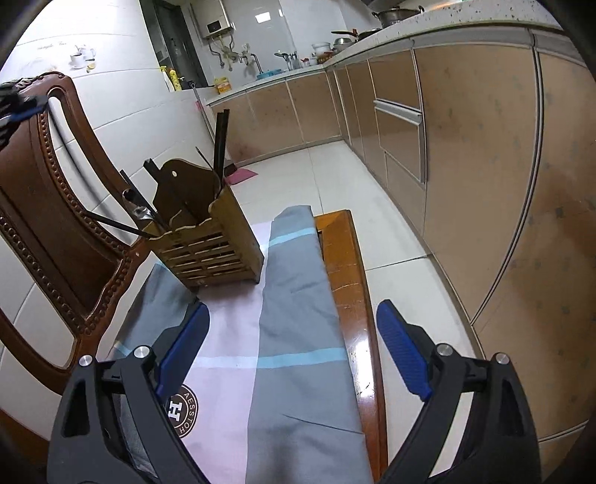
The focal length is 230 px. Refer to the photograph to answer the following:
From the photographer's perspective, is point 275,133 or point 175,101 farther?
point 275,133

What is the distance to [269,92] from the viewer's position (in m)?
1.75

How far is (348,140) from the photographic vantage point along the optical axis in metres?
1.78

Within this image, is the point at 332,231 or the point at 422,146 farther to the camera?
the point at 422,146

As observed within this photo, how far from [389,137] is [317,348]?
2.897 ft

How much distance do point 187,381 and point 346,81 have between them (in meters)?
1.56

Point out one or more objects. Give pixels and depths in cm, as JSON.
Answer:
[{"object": "wooden utensil holder", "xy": [208, 245], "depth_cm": 29.1}, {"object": "grey-pink cloth", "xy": [294, 298], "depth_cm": 28.3}]

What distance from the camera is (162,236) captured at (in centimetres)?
27.8

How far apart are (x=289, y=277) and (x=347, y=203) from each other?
0.97 m

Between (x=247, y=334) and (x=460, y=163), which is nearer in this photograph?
(x=247, y=334)

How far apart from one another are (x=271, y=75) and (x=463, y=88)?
2013 mm

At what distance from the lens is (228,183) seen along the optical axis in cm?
191.2

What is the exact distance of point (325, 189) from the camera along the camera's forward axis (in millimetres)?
1384

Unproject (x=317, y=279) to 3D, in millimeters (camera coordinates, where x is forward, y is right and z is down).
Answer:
(293, 29, 48)

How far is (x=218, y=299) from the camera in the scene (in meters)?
0.33

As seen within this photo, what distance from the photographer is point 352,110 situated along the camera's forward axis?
1.28 meters

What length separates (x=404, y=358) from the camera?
80 millimetres

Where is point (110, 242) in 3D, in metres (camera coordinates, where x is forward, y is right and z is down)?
(0.317, -0.338, 0.001)
